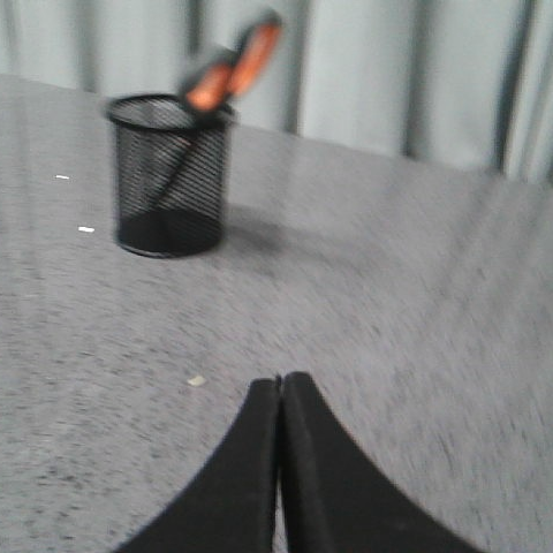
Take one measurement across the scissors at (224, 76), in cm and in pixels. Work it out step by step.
True span ≈ 7.3 cm
Opposite edges: (186, 109), (282, 28)
Span in pixels = √((282 - 186)² + (109 - 28)²) = 126 px
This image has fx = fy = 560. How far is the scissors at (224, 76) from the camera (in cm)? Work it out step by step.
Depth = focal length × true span / span in pixels = 560 × 7.3 / 126 = 32.4 cm
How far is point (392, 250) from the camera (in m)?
0.44
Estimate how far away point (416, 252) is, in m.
0.44
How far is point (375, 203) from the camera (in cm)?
52.3
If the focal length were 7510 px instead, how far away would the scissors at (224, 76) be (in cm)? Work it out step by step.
Depth = focal length × true span / span in pixels = 7510 × 7.3 / 126 = 435.1 cm
